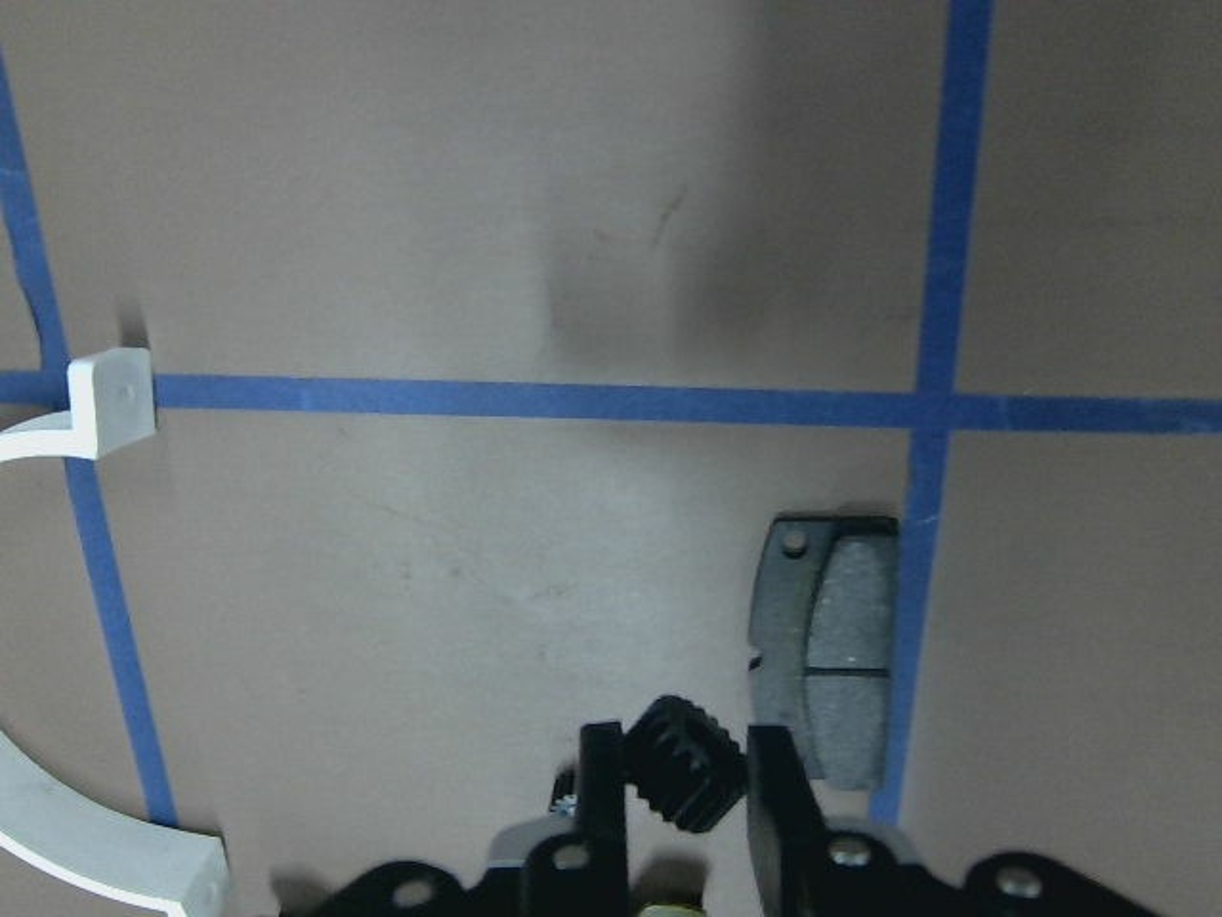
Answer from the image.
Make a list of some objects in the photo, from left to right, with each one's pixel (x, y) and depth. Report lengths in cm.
white curved bracket: [46, 824]; 29.2 cm
white curved bracket: [109, 392]; 22.7 cm
gray brake pad: [821, 618]; 25.1 cm

